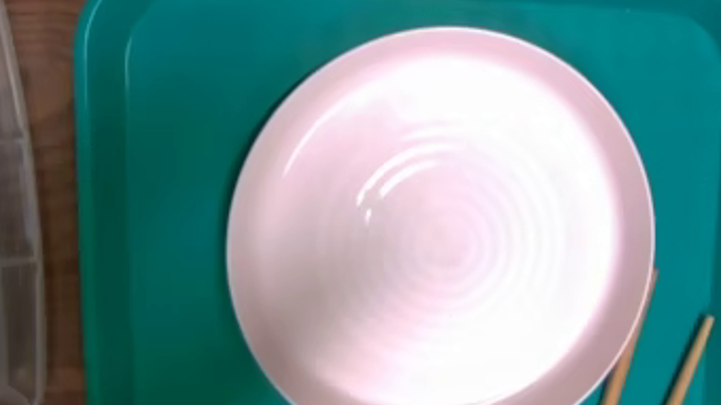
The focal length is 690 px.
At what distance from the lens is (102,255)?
0.29 meters

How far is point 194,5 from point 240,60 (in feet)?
0.09

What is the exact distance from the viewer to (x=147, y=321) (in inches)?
11.86

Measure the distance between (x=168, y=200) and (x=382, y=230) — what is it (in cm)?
8.9

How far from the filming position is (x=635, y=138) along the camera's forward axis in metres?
0.31

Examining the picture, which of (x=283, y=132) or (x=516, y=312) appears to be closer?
(x=283, y=132)

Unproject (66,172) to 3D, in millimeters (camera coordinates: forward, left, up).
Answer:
(294, 116, 11)

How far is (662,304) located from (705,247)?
0.04m

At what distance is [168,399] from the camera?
1.002 feet

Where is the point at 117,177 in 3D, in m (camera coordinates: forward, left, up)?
(0.292, 0.096, 0.010)

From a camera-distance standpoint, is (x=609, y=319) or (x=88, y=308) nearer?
(x=88, y=308)

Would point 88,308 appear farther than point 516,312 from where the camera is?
No

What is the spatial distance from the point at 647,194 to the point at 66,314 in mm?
253

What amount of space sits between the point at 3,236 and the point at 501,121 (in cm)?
20.8

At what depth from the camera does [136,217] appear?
297 mm

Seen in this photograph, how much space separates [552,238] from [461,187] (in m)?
0.05

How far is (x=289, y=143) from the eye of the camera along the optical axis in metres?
0.29

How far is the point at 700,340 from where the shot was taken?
322 mm

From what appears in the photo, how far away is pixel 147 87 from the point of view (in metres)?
0.29

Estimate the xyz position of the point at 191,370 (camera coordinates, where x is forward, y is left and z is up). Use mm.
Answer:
(305, 71, -72)

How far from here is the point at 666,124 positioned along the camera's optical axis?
0.31 meters
